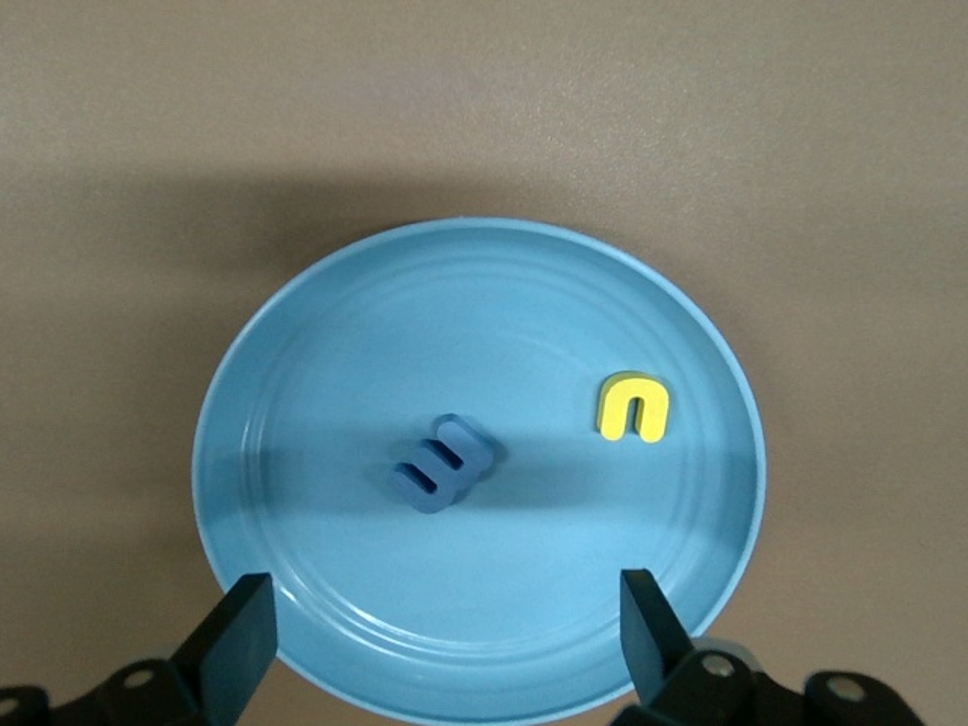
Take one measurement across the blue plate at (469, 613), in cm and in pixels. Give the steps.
Actual size ~ 19.3 cm
Opposite edges: (194, 471), (764, 471)
Apparent size = 764 - 194 = 570 px
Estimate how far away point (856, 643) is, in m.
0.251
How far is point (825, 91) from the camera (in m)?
0.187
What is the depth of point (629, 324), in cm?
20.0
